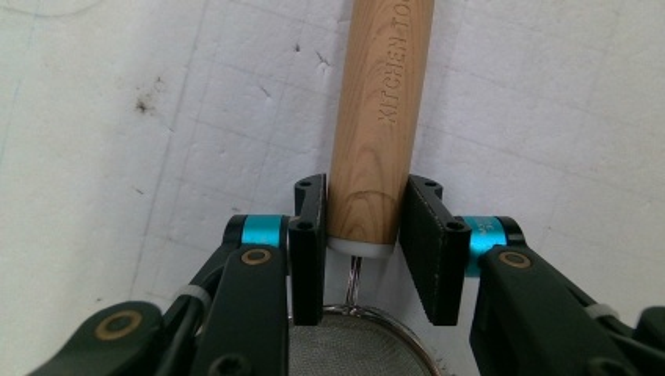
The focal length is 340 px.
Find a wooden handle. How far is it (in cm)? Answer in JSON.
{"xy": [391, 22], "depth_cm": 7.9}
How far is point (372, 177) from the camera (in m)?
0.083
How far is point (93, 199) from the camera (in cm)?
10.7
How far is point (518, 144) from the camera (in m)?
0.108
